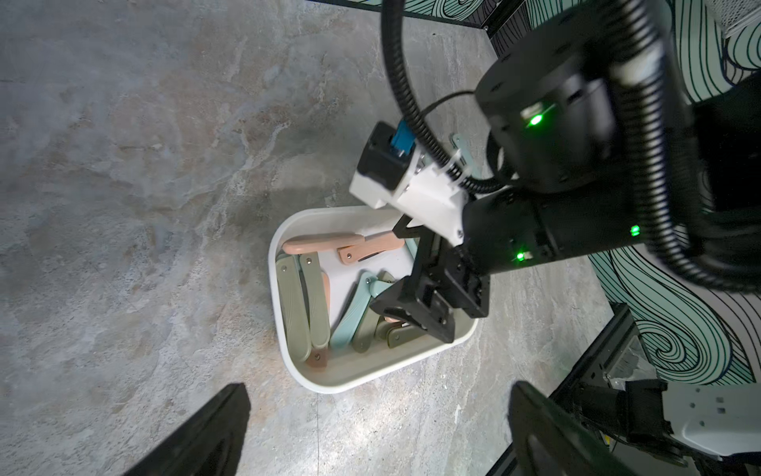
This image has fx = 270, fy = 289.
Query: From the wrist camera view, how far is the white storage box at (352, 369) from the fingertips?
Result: The gap is 0.197 m.
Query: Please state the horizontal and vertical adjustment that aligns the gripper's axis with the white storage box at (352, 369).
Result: Shift 0.023 m to the left and 0.147 m down.
